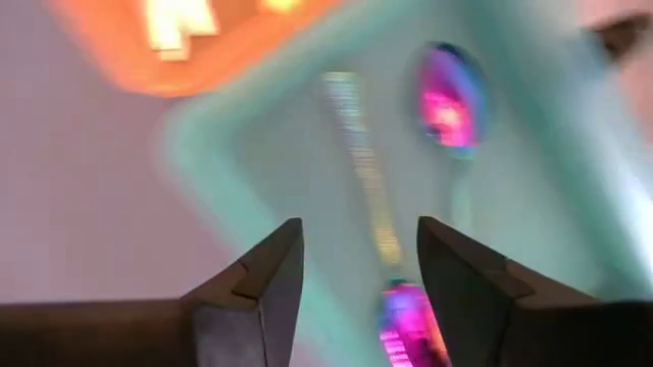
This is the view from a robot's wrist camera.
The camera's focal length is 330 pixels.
> What depth does the camera see the surface at column 280, row 166 at? Answer in millimeters.
205 mm
> Estimate the camera's range to the surface at column 365, row 316. Answer in millimeters.
220 mm
> In this picture, how far from the camera is the surface at column 416, row 174? Answer in millimeters.
213 mm
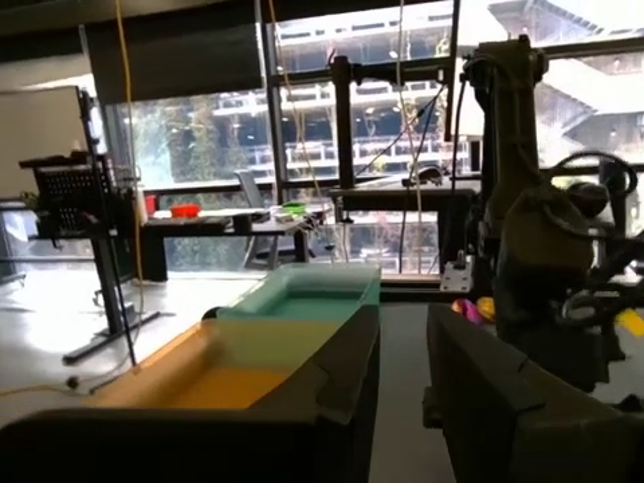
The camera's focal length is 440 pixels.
> What depth does the camera see the surface at column 222, row 392 at? Answer in millimeters.
506 mm
> Estimate the camera's range to the surface at column 506, row 137. Answer in millimeters.
438 mm
> In this picture, how far from the camera is the surface at column 348, row 105? Answer in millimeters.
1334 mm
